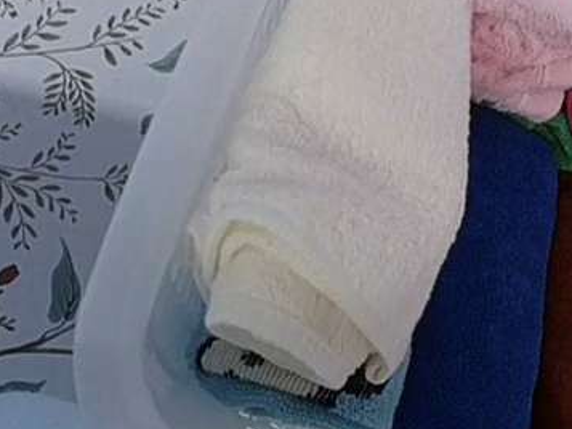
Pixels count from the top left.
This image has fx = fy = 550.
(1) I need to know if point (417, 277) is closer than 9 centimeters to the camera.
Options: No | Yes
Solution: No
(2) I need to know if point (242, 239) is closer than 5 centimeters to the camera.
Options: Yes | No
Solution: No
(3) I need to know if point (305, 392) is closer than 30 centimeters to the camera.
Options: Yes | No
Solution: Yes
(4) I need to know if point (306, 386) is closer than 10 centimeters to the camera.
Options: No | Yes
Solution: No
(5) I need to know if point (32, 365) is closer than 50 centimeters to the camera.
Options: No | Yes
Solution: Yes
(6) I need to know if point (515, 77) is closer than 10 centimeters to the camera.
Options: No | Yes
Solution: No
